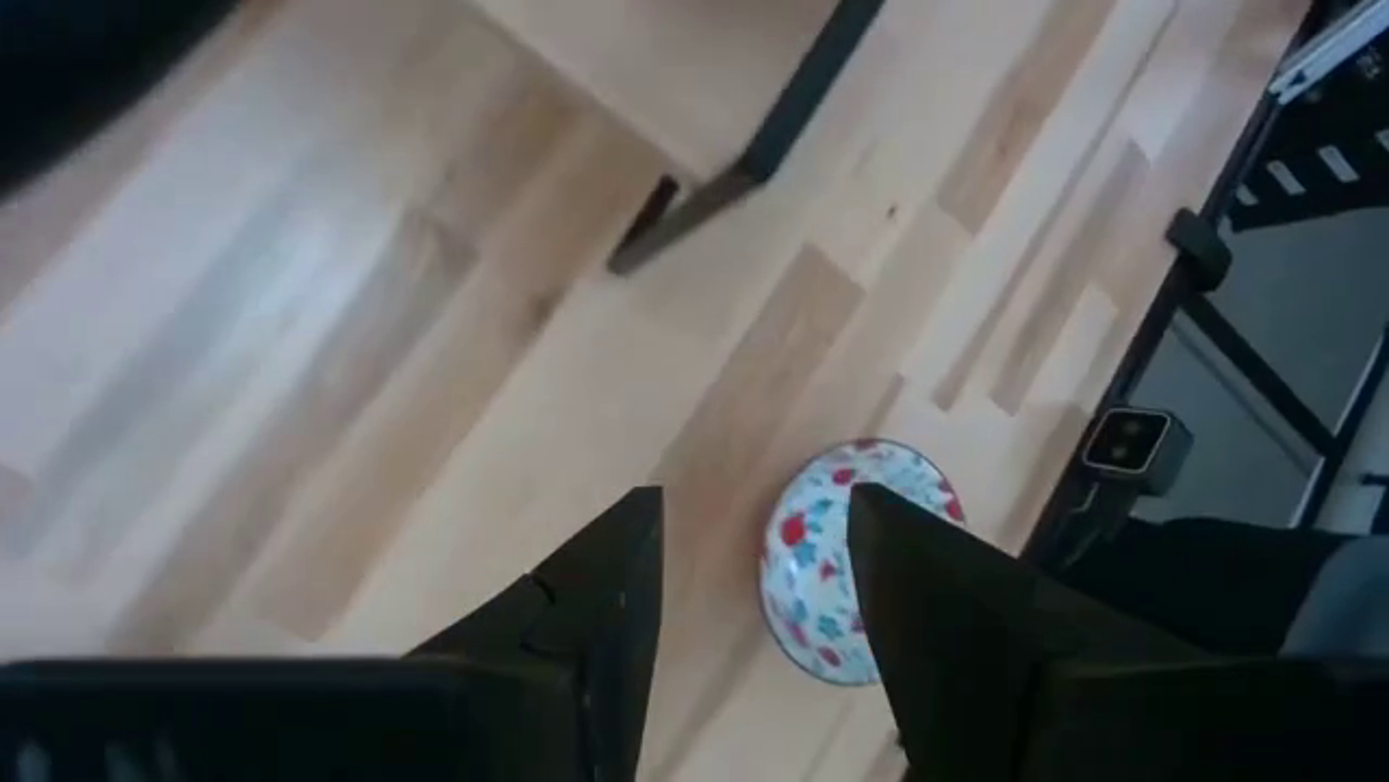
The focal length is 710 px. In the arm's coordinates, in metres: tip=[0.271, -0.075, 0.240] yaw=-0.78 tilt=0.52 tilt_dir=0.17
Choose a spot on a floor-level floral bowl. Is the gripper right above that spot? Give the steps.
Floor-level floral bowl: pixel (808, 578)
Spot straight below the gripper: (562, 468)
Gap right in the picture ≈ 0.117 m
Gap up in the picture ≈ -0.054 m
Picture right, in the arm's axes = (cos(yaw), sin(yaw)) = (cos(-0.78), sin(-0.78)) = (0.711, -0.703)
Picture up, in the arm's axes = (-sin(yaw), cos(yaw)) = (0.703, 0.711)
Move = gap right × picture right + gap up × picture up = 0.117 × (0.711, -0.703) + (-0.054) × (0.703, 0.711) = (0.045, -0.121) m
Target = tip + move = (0.271, -0.075) + (0.045, -0.121) = (0.316, -0.196) m
Distance to move = √(0.045² + (-0.121)²) = 0.129 m
Lined up (within 0.02 m)? 0.129 ≥ 0.02, so no
